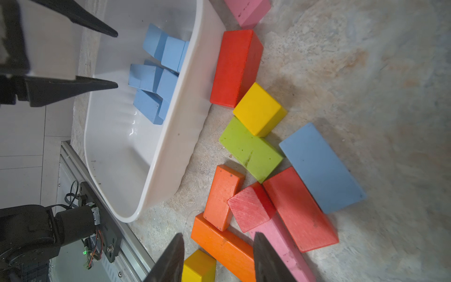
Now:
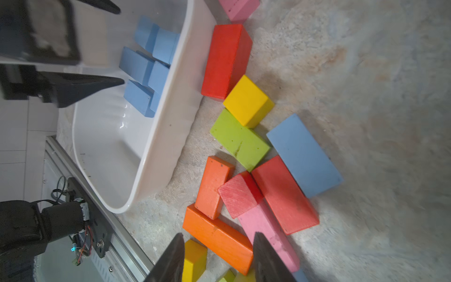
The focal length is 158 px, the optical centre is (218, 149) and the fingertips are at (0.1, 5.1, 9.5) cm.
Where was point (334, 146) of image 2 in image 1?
[354, 157]
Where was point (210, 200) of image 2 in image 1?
[219, 211]
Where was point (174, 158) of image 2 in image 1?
[182, 166]
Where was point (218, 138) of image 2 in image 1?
[227, 146]
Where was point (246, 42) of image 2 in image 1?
[257, 48]
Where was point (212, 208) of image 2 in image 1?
[221, 219]
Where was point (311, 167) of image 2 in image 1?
[328, 180]
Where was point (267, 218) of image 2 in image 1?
[280, 233]
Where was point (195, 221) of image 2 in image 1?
[203, 232]
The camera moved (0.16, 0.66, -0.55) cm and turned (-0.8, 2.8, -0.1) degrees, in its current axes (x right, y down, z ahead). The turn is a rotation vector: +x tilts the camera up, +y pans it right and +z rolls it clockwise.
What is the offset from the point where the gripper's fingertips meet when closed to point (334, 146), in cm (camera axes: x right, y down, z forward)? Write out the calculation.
Match in image 1: (354, 157)
Lens distortion: small
Without the rotation = (354, 157) rotated by (0.8, -2.8, 0.1) degrees = (341, 155)
Parallax in y = 155 − 146 = 9 px, too small to triangulate
Depth by eye ≈ 13.1 cm
Right of the camera = (x − centre x) × depth ÷ focal length = (334 − 218) × 13.1 ÷ 158 = 9.6 cm
Down from the camera = (y − centre y) × depth ÷ focal length = (146 − 149) × 13.1 ÷ 158 = -0.2 cm
From the fingertips = (right, down, depth) − fingertips = (9.6, -0.2, 13.1) − (0.1, 5.1, 9.5) = (9.5, -5.3, 3.6) cm
Between the fingers? no
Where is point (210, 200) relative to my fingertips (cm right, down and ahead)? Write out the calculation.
Match in image 1: (219, 211)
Lens distortion: small
Without the rotation = (219, 211) rotated by (0.8, -2.8, 0.1) degrees = (211, 209)
Parallax in y = 209 − 200 = 9 px, too small to triangulate
Depth by eye ≈ 17.7 cm
Right of the camera ≈ -0.9 cm
Down from the camera ≈ 5.3 cm
From the fingertips = (right, down, depth) − fingertips = (-0.9, 5.3, 17.7) − (0.1, 5.1, 9.5) = (-1.0, 0.2, 8.2) cm
Between the fingers? no
